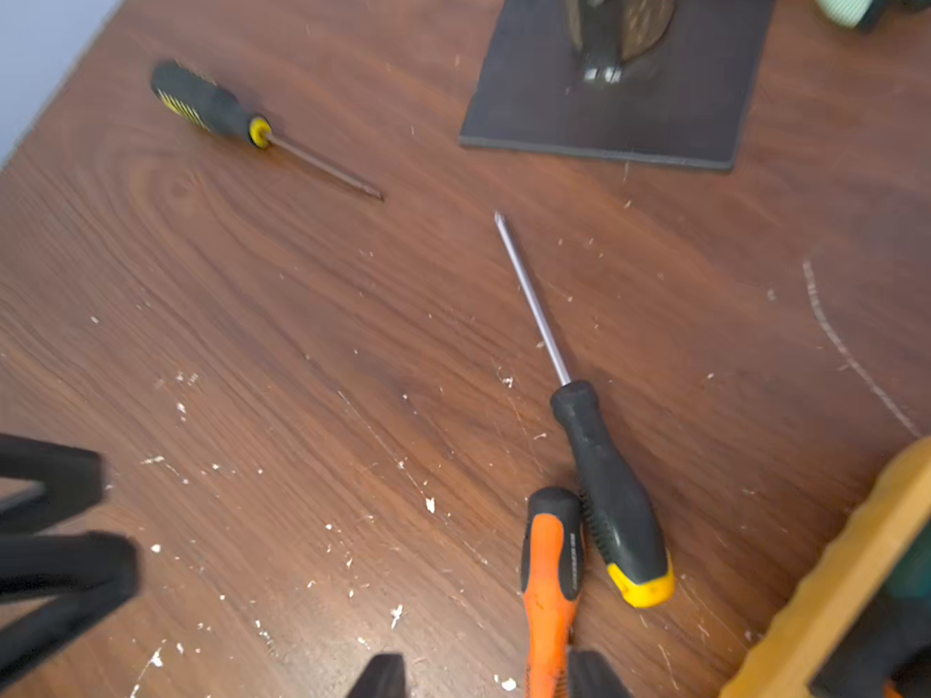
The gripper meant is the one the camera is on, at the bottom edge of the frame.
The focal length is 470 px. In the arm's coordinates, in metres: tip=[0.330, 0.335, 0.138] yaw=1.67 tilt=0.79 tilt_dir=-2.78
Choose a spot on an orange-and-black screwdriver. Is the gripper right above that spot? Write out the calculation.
Orange-and-black screwdriver: at (549, 609)
Where the gripper would land: (530, 627)
Offset right in the image: about 0.008 m
Offset up in the image: about 0.007 m
Image right, in the arm's axes = (cos(yaw), sin(yaw)) = (cos(1.67), sin(1.67)) = (-0.099, 0.995)
Image up, in the arm's axes = (-sin(yaw), cos(yaw)) = (-0.995, -0.099)
Move = offset right * image right + offset up * image up = 0.008 * (-0.099, 0.995) + 0.007 * (-0.995, -0.099) = (-0.008, 0.007) m
Goal = tip + move = (0.330, 0.335) + (-0.008, 0.007) = (0.322, 0.342) m
Distance to move = sqrt((-0.008)^2 + 0.007^2) = 0.011 m
Lined up (within 0.02 m)? 0.011 < 0.02, so yes
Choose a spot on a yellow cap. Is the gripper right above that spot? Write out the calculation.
Yellow cap: at (650, 592)
Where the gripper would land: (530, 627)
Offset right in the image: about 0.046 m
Offset up in the image: about 0.014 m
Image right, in the arm's axes = (cos(yaw), sin(yaw)) = (cos(1.67), sin(1.67)) = (-0.099, 0.995)
Image up, in the arm's axes = (-sin(yaw), cos(yaw)) = (-0.995, -0.099)
Move = offset right * image right + offset up * image up = 0.046 * (-0.099, 0.995) + 0.014 * (-0.995, -0.099) = (-0.018, 0.044) m
Goal = tip + move = (0.330, 0.335) + (-0.018, 0.044) = (0.312, 0.379) m
Distance to move = sqrt((-0.018)^2 + 0.044^2) = 0.048 m
Lined up (within 0.02 m)? 0.048 >= 0.02, so no
